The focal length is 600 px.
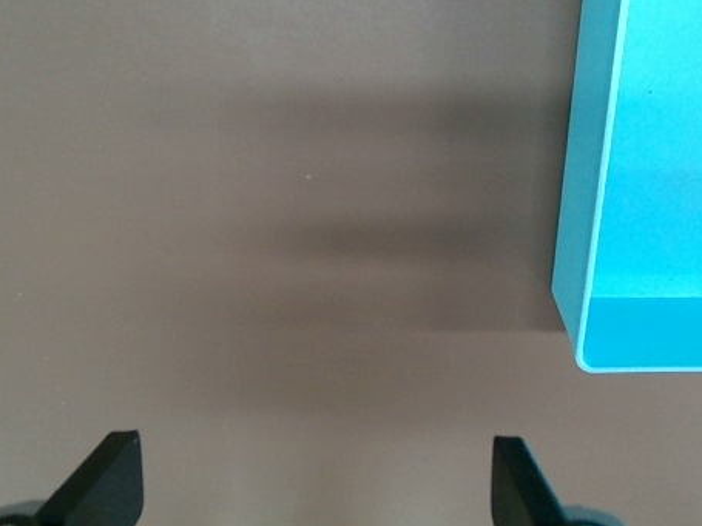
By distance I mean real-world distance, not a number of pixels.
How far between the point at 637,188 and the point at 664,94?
76 mm

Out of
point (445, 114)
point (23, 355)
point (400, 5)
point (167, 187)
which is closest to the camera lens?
point (400, 5)

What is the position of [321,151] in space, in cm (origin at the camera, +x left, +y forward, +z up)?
(2.3, 47.3, 8.9)

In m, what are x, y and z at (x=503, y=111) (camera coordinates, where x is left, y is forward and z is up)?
(-0.119, 0.456, 0.117)

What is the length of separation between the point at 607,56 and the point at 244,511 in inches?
20.77

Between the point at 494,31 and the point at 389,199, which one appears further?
the point at 389,199

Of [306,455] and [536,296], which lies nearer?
[536,296]

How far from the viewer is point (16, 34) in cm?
44.6

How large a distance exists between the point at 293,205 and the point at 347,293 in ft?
0.296

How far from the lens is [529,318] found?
1.713ft

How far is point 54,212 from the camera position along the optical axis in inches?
19.66

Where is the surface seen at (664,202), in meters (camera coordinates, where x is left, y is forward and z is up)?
(-0.256, 0.478, 0.049)

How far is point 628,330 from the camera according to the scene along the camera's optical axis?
46.4cm

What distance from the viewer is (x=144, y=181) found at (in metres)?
0.487

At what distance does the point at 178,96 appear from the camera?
46.0 cm

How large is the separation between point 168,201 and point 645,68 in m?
0.389

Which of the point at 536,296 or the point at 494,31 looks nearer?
the point at 494,31

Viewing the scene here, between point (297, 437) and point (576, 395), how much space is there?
10.37 inches

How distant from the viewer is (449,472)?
0.587 meters

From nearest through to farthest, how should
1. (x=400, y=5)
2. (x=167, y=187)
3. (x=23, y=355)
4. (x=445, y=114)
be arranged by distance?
(x=400, y=5) → (x=445, y=114) → (x=167, y=187) → (x=23, y=355)

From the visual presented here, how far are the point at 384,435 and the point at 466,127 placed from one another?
29.8 centimetres

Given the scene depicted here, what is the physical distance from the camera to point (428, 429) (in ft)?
1.867

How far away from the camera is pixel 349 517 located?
0.613m
